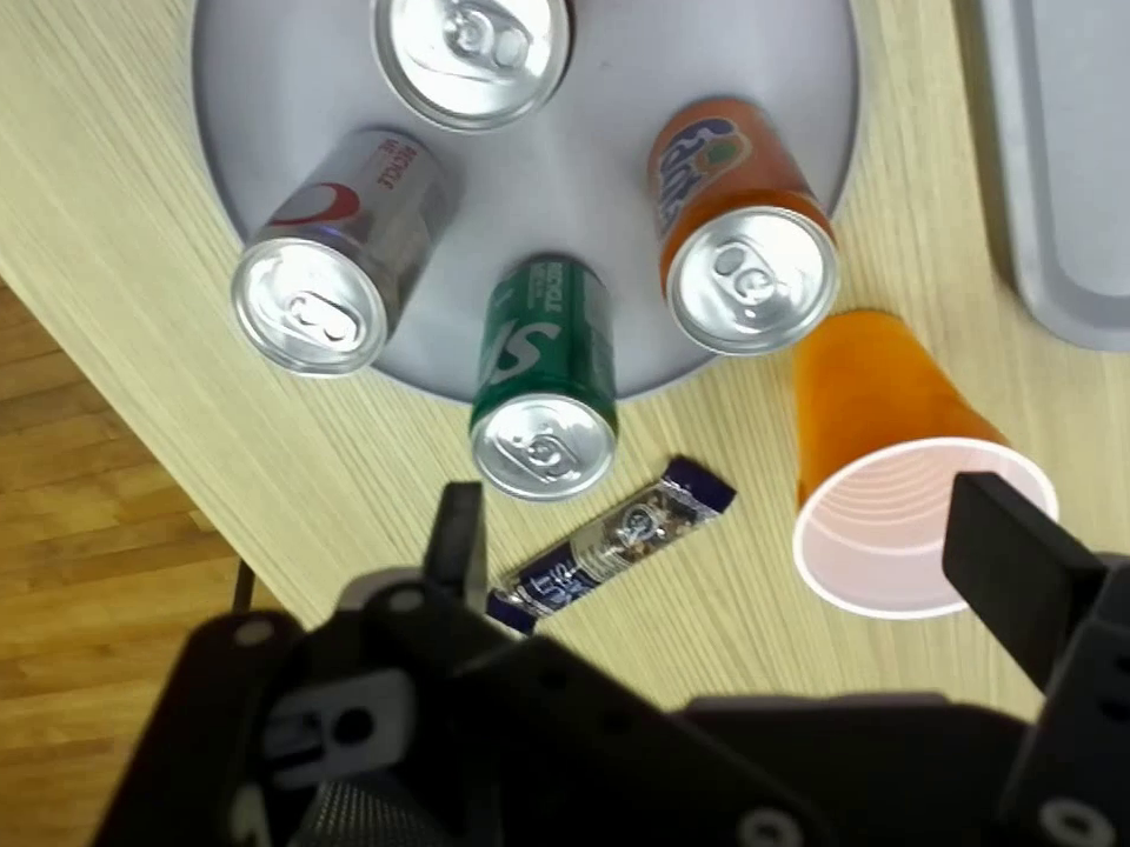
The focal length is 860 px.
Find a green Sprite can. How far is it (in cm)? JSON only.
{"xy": [544, 401], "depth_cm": 30.6}
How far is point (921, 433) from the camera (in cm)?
30.2
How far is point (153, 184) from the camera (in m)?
0.379
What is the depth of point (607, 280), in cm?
38.9
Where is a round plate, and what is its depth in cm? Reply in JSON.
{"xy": [288, 84], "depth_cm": 34.4}
